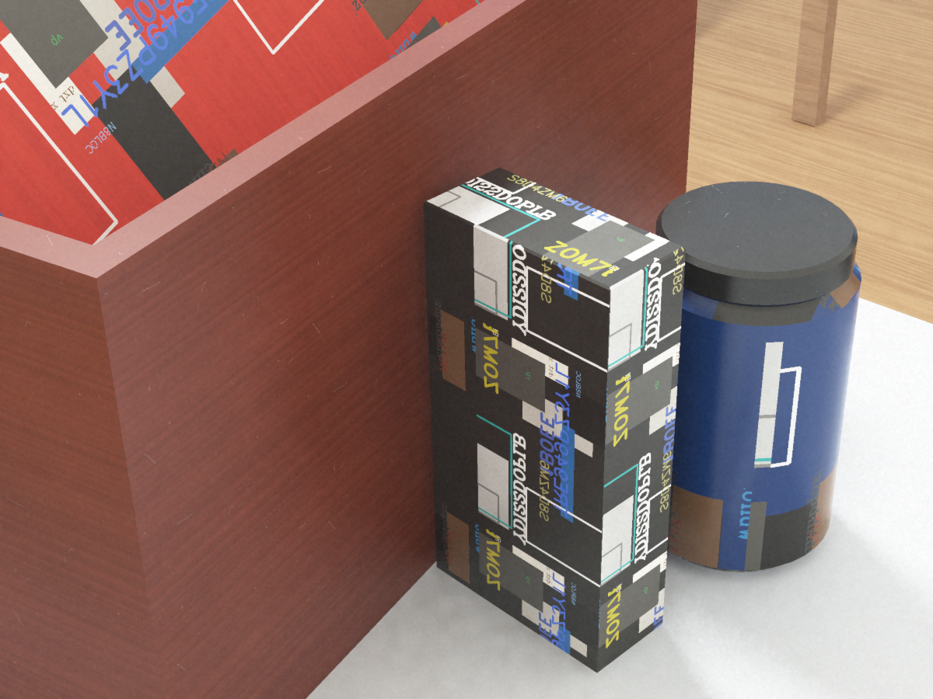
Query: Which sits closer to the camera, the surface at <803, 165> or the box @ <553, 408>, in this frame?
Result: The box @ <553, 408>
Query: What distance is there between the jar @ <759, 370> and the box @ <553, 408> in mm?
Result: Approx. 87 millimeters
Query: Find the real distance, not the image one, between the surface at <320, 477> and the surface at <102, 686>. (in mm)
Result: Approx. 103 millimeters
